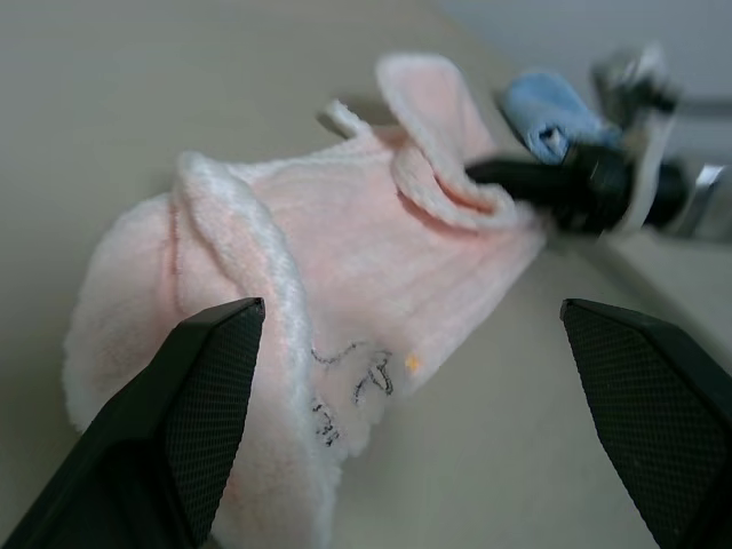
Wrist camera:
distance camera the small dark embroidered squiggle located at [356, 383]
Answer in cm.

17 centimeters

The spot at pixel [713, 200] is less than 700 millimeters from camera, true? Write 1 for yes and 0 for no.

1

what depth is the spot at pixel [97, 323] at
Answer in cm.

12 centimeters

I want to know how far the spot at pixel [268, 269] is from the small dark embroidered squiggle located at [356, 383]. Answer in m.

0.06 meters

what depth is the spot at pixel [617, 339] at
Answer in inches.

3 inches

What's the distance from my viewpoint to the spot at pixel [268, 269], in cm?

13 centimeters

